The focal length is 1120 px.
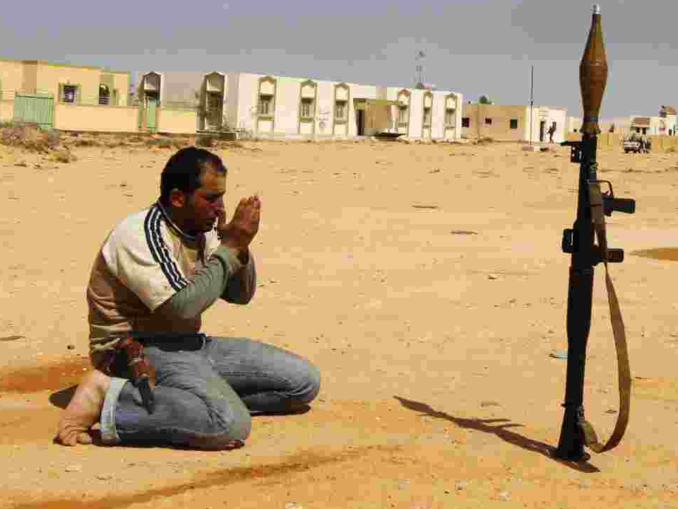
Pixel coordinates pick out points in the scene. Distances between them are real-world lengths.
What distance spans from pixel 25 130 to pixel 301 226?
50.3 ft

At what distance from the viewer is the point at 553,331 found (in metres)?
7.76

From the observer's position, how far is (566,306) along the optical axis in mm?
8785

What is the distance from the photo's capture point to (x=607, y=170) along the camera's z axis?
29978 millimetres

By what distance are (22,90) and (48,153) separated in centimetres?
2971

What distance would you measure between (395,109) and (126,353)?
208ft

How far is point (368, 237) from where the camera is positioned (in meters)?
13.3

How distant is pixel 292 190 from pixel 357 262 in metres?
8.43

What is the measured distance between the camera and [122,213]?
50.5 ft

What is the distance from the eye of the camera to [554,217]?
16600 millimetres

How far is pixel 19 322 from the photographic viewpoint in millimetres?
7882

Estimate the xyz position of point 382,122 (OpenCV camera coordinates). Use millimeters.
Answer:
(2580, -7823, 66541)

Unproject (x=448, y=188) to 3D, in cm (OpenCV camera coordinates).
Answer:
(212, -127, 2160)

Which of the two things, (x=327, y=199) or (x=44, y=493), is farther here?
(x=327, y=199)

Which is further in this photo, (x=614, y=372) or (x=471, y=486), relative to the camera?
(x=614, y=372)

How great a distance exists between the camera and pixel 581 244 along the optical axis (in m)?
4.58

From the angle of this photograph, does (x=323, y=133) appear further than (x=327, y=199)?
Yes

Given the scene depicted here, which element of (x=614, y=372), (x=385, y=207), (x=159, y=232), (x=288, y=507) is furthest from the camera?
(x=385, y=207)

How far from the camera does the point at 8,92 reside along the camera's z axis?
50.4m

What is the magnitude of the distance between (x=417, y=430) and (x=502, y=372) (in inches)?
58.0

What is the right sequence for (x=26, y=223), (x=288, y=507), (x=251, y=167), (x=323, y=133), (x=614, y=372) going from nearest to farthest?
1. (x=288, y=507)
2. (x=614, y=372)
3. (x=26, y=223)
4. (x=251, y=167)
5. (x=323, y=133)

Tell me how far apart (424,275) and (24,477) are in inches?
251

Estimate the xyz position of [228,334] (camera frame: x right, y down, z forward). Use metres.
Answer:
(-0.75, 0.54, 7.65)
